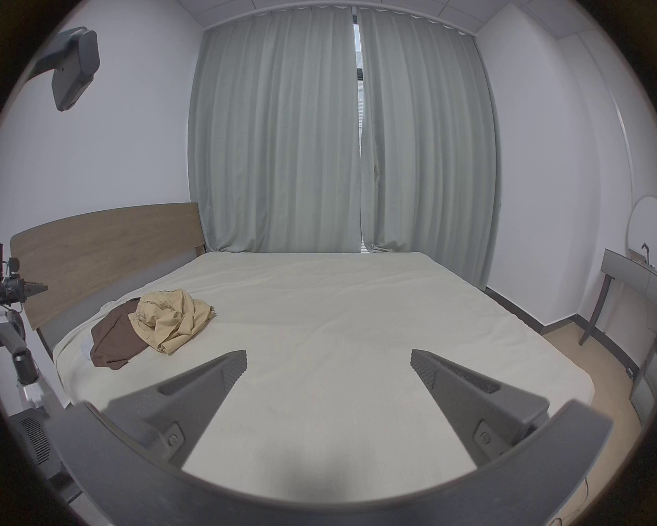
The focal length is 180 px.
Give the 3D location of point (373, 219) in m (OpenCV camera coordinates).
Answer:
(0.370, -0.357, 1.393)

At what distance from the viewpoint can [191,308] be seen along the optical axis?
54.3cm

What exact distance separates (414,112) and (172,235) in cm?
211.6

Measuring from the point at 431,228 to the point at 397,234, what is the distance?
323 mm

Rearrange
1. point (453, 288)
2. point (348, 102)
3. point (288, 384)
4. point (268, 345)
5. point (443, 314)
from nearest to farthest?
point (288, 384) → point (268, 345) → point (443, 314) → point (453, 288) → point (348, 102)

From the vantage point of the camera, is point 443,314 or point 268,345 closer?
point 268,345

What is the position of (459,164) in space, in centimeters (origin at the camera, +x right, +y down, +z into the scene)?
(110.7, -82.7, 116.0)

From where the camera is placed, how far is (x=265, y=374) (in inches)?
14.72

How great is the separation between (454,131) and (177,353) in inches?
84.85

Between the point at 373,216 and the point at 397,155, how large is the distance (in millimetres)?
516

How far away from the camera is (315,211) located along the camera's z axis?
1403 mm

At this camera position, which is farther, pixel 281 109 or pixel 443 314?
pixel 281 109

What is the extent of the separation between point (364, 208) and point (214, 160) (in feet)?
4.40

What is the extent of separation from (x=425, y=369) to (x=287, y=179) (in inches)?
57.81

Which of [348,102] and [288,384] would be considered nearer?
[288,384]

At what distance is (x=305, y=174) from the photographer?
1.29 m

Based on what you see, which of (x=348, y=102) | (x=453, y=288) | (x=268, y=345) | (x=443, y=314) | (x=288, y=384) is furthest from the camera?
(x=348, y=102)

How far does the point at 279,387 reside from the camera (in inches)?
13.40

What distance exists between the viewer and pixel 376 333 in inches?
20.10

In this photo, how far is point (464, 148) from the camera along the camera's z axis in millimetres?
1107

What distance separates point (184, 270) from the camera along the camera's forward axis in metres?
1.03

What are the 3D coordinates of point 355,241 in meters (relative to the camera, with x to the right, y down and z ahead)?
(0.226, -0.178, 1.461)

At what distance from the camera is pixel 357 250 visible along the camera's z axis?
1.48 m
